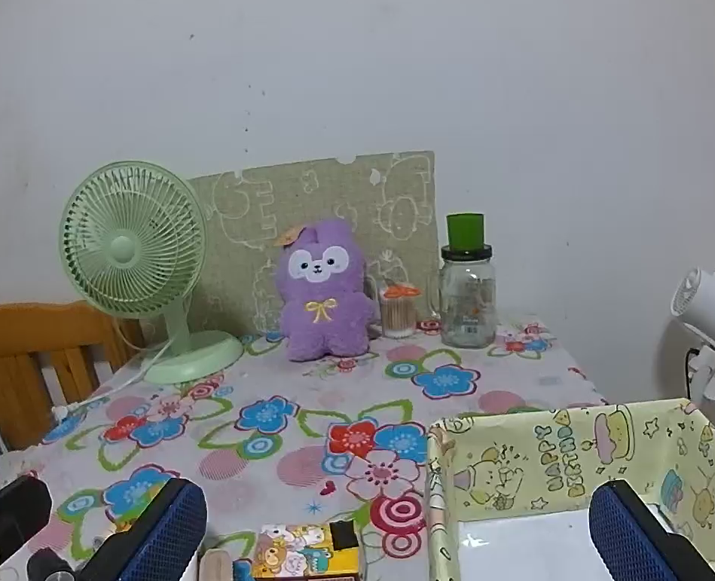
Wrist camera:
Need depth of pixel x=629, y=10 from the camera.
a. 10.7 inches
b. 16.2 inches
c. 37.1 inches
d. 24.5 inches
d
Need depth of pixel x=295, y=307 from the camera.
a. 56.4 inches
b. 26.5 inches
b
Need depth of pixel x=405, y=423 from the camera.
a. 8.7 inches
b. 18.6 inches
b
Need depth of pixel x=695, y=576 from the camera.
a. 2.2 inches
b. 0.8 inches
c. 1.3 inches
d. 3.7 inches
a
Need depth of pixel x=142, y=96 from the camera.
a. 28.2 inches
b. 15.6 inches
a
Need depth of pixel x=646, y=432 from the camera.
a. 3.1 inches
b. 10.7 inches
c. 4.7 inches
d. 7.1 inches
b
